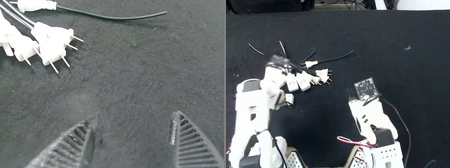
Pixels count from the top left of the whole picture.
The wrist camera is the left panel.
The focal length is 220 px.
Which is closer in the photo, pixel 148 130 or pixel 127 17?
pixel 148 130

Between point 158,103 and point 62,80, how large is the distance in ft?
0.31

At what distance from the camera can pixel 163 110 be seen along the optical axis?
0.21 meters

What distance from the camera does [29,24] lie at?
0.23m

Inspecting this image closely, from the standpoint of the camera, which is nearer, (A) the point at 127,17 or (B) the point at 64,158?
(B) the point at 64,158

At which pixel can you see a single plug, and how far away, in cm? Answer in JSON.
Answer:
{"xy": [35, 3], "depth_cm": 24.5}

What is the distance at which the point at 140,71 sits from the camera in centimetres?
22.8

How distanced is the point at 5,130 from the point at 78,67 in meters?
0.09

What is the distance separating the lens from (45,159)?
9.5 cm

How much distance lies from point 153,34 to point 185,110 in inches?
3.80

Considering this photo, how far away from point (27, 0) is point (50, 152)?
0.20 metres

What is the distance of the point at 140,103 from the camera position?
0.693 ft

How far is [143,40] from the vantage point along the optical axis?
247 mm

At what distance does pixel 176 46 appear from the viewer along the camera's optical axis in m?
0.25

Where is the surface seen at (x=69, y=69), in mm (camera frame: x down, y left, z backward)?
(-15, 43, -222)

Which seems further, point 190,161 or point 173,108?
point 173,108

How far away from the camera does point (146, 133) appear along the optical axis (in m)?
0.20

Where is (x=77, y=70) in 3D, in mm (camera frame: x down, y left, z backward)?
(-13, 35, -222)
